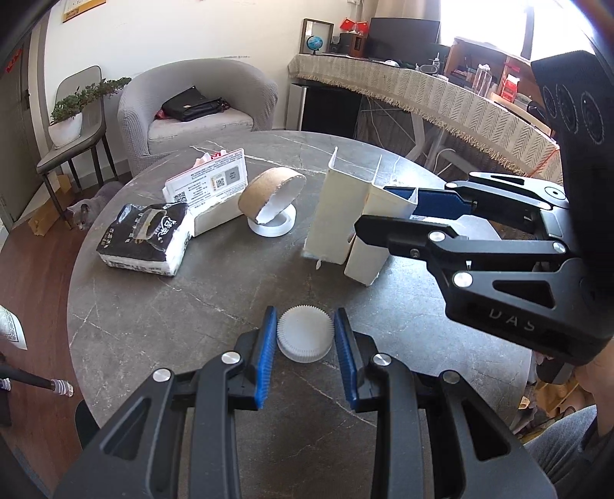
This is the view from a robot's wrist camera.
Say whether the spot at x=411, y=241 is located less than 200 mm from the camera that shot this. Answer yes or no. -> yes
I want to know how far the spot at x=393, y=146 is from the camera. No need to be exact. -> ~136 cm
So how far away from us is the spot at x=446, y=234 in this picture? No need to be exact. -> ~9 cm
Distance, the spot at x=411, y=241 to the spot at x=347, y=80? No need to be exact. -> ~124 cm
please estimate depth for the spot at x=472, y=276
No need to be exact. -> ~6 cm
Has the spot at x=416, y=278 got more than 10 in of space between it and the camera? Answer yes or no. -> no
